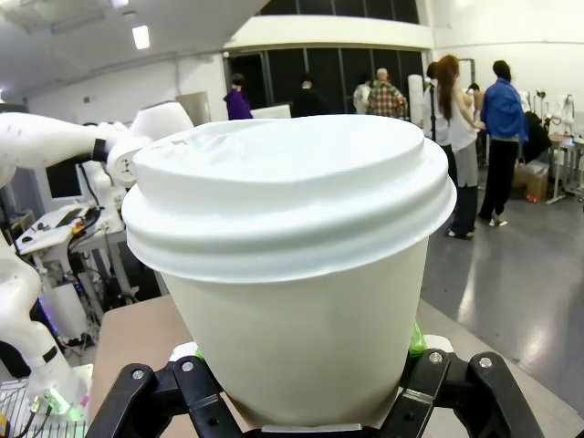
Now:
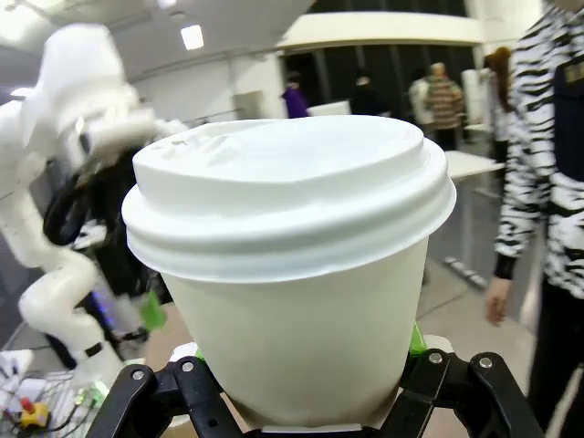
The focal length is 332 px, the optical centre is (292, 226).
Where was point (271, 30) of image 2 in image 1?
[223, 31]
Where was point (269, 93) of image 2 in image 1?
[213, 94]
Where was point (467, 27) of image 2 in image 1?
[416, 33]
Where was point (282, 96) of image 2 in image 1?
[225, 97]
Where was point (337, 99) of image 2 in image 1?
[279, 103]
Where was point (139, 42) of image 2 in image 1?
[88, 40]
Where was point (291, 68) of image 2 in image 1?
[235, 70]
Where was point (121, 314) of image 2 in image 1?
[65, 320]
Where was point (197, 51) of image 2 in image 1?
[145, 51]
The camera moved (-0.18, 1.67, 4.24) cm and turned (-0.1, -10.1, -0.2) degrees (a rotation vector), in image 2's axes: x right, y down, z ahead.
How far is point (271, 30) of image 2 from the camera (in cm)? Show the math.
Match in image 1: (223, 31)
Lens distortion: too large to triangulate
Depth ≈ 451.4 cm
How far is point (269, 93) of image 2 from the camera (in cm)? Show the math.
Match in image 1: (213, 94)
Lens distortion: too large to triangulate
Depth ≈ 598.8 cm
